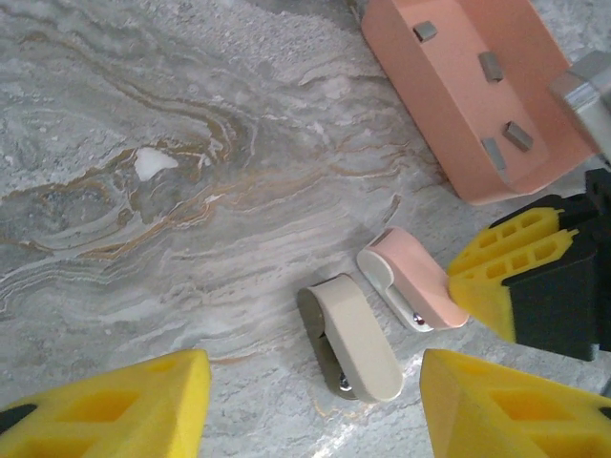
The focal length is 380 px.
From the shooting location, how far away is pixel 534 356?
0.257 meters

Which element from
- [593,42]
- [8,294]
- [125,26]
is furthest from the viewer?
[593,42]

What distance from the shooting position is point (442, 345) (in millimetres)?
234

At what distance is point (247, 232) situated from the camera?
21.1 cm

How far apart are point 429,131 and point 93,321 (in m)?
0.234

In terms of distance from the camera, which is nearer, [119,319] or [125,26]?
[119,319]

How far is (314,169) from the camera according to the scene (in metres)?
0.236

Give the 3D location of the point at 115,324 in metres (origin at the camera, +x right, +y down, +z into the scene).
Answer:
(-0.093, 0.046, 0.178)

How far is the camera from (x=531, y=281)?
16.1 cm

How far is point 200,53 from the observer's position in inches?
9.06

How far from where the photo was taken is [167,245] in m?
0.195

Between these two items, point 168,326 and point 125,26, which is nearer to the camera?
point 168,326

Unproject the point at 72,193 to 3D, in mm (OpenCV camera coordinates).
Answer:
(-119, -18, 186)

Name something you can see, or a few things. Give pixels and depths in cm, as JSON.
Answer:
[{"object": "staples", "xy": [492, 65], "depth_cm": 31.2}, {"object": "salmon tray", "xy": [421, 95], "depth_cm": 25.3}, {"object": "table", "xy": [191, 144], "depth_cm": 21.3}]

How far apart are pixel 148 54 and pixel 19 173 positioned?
0.316ft

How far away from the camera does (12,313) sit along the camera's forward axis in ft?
0.542

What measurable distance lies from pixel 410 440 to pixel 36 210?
0.232 m

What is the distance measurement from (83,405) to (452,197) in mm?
253
